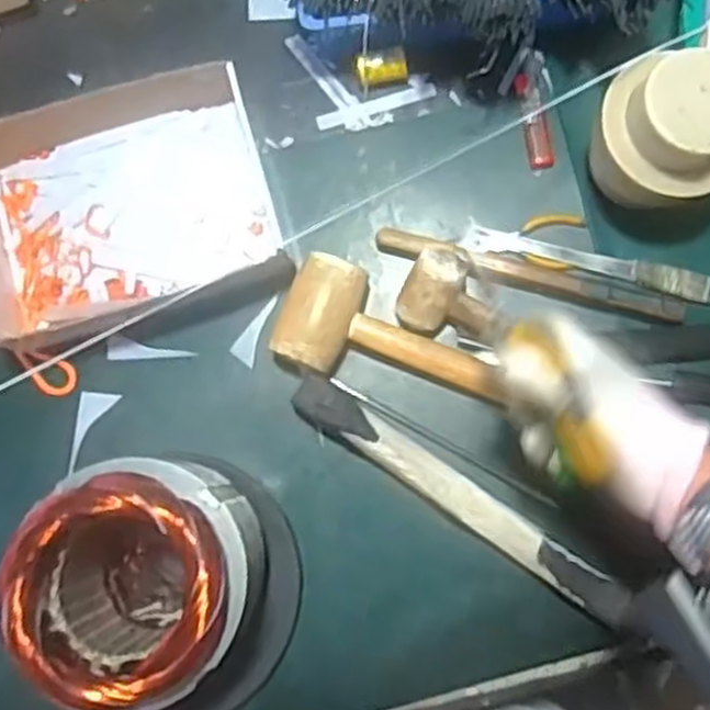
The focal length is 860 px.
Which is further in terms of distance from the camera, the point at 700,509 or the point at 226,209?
the point at 226,209

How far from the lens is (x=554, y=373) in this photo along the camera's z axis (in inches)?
19.31

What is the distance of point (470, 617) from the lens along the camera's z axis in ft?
2.312

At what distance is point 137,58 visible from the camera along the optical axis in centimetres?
79.3

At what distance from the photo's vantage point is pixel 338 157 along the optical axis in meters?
0.755

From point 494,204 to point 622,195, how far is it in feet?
0.370

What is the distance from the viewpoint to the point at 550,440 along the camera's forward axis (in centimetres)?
55.0

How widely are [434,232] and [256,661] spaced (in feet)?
1.215

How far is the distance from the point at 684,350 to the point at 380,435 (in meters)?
0.258

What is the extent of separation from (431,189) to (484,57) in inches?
5.12

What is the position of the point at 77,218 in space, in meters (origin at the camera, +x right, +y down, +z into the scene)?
(-0.235, -0.118, 0.734)

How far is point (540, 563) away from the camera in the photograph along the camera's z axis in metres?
0.680

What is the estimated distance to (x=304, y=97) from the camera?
763mm

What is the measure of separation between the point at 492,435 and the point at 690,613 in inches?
10.47

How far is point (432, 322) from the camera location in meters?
0.698

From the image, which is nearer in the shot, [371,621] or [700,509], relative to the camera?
[700,509]

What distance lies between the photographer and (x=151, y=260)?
73.1 cm

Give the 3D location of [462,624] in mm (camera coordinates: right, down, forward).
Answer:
(85, 206, 705)

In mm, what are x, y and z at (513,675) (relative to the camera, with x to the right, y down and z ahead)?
(125, 245, 710)

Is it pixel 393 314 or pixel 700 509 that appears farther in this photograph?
pixel 393 314

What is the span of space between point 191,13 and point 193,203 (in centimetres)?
19.9
